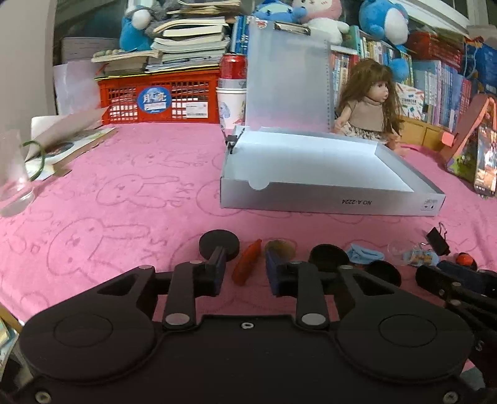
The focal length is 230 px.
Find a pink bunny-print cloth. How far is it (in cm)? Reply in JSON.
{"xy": [139, 199], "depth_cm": 24.7}
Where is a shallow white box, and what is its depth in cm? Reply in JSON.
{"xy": [273, 168], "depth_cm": 33.3}
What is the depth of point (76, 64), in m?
0.42
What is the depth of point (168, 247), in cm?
18.7
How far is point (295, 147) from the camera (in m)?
0.42
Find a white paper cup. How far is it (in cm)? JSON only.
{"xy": [230, 100], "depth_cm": 50.4}
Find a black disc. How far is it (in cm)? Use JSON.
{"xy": [213, 239], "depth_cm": 19.1}
